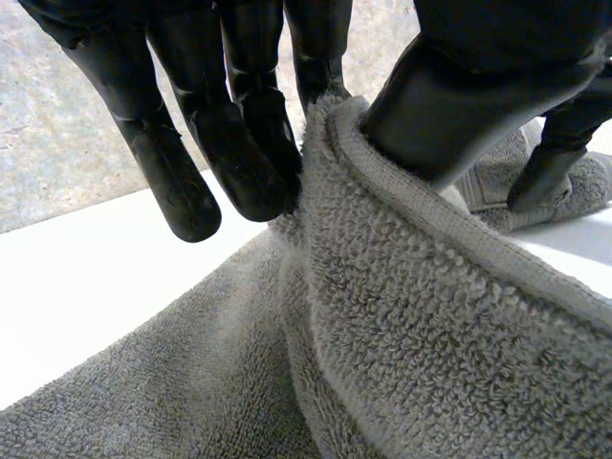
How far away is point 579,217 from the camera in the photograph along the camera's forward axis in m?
0.302

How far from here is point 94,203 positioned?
635mm

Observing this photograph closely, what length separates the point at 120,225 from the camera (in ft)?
1.787

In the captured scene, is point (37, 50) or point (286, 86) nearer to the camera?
point (37, 50)

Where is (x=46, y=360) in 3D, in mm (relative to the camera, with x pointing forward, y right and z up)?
(322, -226, -111)

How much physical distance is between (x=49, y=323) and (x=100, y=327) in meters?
0.063

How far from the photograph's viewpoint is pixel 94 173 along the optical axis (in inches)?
24.51

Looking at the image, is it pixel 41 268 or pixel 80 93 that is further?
pixel 80 93

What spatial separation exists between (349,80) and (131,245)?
56.1 centimetres

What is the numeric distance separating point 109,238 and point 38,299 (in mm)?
126

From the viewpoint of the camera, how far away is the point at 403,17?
0.813 m

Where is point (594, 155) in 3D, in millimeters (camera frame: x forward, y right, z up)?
(309, 239, 64)

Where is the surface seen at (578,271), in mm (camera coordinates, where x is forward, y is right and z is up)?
(249, 182, -26)

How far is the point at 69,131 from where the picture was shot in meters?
0.588

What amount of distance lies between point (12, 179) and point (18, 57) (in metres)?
0.177

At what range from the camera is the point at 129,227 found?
0.536 m

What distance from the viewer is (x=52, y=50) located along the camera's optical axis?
0.547 meters

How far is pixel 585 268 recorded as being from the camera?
0.250 meters

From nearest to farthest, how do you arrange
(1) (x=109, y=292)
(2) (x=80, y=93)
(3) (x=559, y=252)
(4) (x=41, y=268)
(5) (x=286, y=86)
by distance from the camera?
(3) (x=559, y=252) → (1) (x=109, y=292) → (4) (x=41, y=268) → (2) (x=80, y=93) → (5) (x=286, y=86)

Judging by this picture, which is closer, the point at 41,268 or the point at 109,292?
the point at 109,292

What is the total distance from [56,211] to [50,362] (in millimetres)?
379

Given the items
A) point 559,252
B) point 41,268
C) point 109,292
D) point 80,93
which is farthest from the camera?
point 80,93

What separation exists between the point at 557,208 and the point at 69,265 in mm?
527
